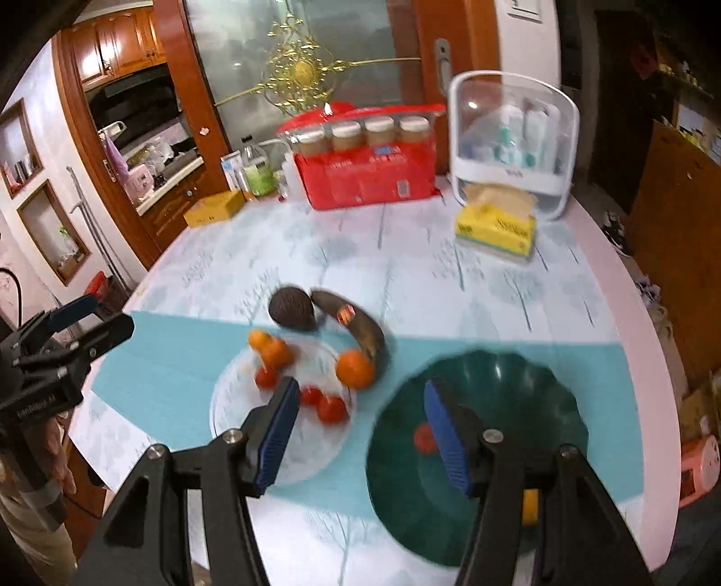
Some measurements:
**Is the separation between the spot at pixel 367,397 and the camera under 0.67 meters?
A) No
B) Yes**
B

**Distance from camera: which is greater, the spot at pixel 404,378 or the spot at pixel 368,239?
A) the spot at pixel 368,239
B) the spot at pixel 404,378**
A

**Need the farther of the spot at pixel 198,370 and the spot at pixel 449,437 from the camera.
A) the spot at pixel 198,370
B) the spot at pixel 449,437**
A

